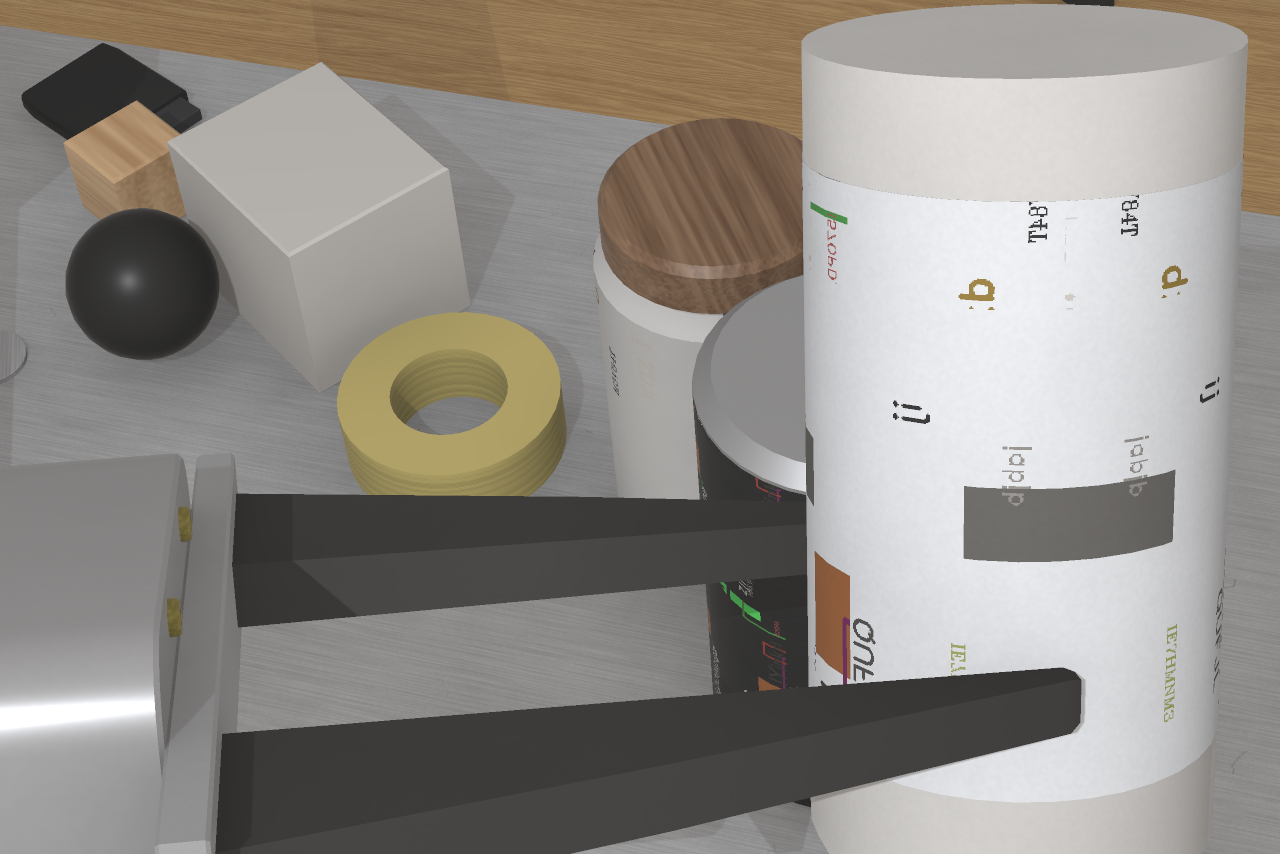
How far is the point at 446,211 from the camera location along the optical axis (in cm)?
67.2

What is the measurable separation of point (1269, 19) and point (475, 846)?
1762 millimetres

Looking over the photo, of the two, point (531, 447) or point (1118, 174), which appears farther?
point (531, 447)

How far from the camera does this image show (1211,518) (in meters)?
0.320

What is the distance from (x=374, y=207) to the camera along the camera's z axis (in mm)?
654

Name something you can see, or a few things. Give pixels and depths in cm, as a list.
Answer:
- ball [142,284]: 66.5 cm

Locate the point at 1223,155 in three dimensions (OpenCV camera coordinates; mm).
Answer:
(73, -34, 304)

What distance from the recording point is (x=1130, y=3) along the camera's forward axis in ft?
6.399

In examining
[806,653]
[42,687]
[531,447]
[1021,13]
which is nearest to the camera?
[42,687]

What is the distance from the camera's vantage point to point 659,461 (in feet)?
1.948

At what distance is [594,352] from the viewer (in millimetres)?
686

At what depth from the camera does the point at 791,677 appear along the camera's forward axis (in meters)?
0.537

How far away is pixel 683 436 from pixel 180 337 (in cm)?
17.1

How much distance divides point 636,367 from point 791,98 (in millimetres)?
1350

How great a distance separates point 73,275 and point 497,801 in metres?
0.423

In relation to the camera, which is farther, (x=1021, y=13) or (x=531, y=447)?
(x=531, y=447)

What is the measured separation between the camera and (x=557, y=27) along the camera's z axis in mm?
1976

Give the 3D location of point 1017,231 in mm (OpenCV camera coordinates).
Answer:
(46, -24, 295)
